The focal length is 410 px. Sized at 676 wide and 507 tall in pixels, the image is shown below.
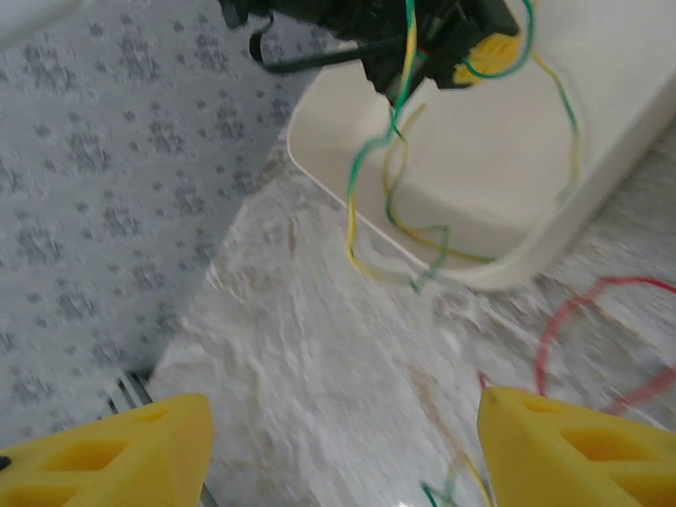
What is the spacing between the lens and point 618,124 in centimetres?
28.2

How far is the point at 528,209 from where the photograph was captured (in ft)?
0.997

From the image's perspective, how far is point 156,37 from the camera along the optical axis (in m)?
0.454

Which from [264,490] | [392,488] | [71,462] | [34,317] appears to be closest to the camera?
[71,462]

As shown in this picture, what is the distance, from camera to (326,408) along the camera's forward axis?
1.172 ft

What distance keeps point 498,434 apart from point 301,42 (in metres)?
0.599

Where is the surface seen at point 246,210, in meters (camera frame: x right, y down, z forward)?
(-0.115, -0.054, 0.513)

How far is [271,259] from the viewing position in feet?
1.504

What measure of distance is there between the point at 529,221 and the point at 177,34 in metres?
0.429

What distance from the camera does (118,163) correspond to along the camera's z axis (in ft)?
1.553

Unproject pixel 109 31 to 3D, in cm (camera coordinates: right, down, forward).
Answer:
(-23.8, -23.1, 42.3)

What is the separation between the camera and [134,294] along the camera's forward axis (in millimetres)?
542

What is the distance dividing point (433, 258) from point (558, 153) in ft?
0.395

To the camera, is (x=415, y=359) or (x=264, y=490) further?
(x=264, y=490)

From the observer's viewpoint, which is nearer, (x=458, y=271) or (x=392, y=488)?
(x=458, y=271)

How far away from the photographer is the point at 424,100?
1.294 ft

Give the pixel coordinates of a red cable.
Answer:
(549, 333)

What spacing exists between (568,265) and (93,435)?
0.288m
